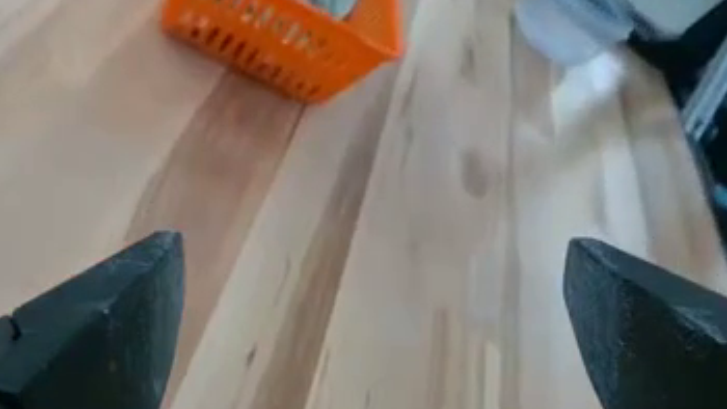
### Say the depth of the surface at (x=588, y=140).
53 centimetres

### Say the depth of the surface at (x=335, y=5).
36 centimetres

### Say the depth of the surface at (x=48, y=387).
6 centimetres

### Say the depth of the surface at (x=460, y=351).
30 centimetres

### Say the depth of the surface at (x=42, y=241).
21 centimetres

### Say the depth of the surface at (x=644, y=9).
77 centimetres

